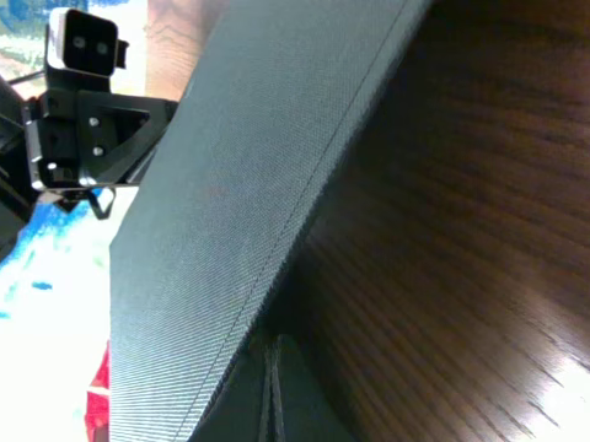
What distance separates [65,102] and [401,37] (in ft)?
0.839

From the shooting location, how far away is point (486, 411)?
0.324 feet

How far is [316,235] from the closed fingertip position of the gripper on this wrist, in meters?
0.083

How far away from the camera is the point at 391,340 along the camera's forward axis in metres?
0.129

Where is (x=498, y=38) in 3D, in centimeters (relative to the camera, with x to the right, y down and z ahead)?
(4.6, -4.1, 9.3)

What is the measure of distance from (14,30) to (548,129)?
3.805 feet

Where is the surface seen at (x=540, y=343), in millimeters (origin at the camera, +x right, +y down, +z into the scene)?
(51, 26, 87)

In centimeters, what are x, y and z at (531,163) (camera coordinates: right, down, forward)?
(5.0, -1.2, 8.7)

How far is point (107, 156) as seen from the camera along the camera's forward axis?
26.5cm

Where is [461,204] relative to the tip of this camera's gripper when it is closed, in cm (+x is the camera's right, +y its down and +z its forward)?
(4.9, -3.9, 0.9)

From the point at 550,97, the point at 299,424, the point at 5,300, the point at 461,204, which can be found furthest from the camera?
the point at 5,300

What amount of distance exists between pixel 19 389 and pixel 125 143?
1473 millimetres

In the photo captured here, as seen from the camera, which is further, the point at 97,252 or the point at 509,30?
the point at 97,252

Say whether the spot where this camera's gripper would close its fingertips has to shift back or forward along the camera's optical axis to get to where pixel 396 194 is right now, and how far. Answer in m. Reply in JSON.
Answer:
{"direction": "forward", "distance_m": 0.031}

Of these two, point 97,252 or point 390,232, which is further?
point 97,252

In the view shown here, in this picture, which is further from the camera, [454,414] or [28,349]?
[28,349]

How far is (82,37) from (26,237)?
1050 mm

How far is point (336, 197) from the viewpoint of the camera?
0.156 m

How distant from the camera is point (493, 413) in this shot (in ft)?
0.319

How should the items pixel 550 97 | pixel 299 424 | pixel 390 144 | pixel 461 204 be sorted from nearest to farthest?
pixel 299 424 < pixel 550 97 < pixel 461 204 < pixel 390 144

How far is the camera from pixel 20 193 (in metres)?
0.337

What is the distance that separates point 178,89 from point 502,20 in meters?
0.395

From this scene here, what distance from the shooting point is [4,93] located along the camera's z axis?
0.303 m

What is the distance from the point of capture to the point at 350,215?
0.148 metres

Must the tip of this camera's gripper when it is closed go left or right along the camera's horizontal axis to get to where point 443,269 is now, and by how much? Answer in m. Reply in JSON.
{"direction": "right", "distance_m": 0.047}

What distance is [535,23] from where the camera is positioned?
86 mm

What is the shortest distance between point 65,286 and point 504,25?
4.543 ft
